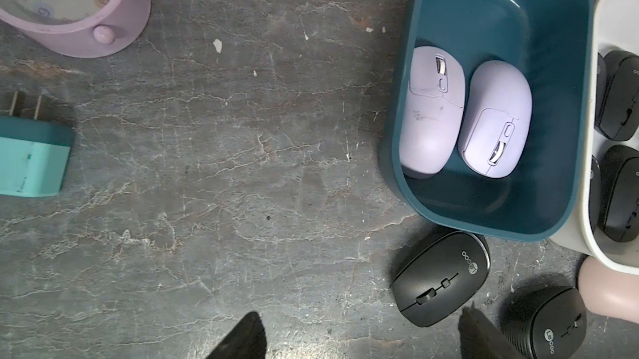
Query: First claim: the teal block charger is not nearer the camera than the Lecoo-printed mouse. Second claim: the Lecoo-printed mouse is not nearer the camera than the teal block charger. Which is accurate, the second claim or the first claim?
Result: The second claim
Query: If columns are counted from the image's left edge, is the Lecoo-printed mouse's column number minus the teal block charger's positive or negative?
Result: Positive
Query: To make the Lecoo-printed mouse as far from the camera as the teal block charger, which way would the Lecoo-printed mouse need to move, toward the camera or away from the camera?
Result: Toward the camera
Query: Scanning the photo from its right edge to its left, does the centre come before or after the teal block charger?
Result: Before
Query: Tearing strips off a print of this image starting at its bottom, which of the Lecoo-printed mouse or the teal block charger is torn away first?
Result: The Lecoo-printed mouse
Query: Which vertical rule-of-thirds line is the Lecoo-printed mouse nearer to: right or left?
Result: Right
